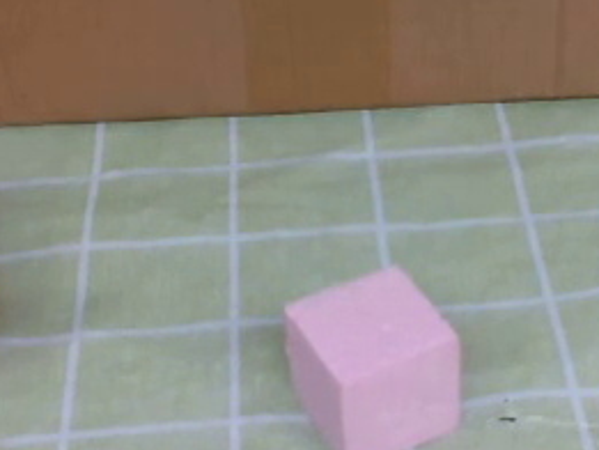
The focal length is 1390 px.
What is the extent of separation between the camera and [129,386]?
16.16 inches

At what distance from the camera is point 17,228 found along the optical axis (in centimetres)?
47.1

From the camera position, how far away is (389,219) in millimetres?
468

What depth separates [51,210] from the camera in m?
0.478

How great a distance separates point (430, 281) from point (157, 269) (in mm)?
89

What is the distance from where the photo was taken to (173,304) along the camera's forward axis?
0.438 meters

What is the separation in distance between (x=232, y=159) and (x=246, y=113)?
0.086 feet

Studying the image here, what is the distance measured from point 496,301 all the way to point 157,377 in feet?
0.355

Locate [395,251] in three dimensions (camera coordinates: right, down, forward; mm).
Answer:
(32, 9, 455)

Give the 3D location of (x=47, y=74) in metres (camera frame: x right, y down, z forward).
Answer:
(-0.090, -0.054, 0.502)

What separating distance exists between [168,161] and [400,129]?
85 millimetres

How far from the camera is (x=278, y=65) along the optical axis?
0.502m

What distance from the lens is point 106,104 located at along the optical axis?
51.2 centimetres

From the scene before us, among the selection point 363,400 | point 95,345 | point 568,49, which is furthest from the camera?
point 568,49

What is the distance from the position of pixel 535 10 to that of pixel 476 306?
4.69 inches

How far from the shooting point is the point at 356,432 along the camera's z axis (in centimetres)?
37.3

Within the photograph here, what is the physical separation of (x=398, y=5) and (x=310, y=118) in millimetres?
57

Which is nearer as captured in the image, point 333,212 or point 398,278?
point 398,278

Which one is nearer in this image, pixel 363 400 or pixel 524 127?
pixel 363 400

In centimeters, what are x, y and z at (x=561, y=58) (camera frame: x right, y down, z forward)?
(9.5, -6.0, 50.3)

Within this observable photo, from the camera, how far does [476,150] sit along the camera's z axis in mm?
497

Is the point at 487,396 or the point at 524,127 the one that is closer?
the point at 487,396

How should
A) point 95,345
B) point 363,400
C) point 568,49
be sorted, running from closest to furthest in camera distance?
point 363,400, point 95,345, point 568,49
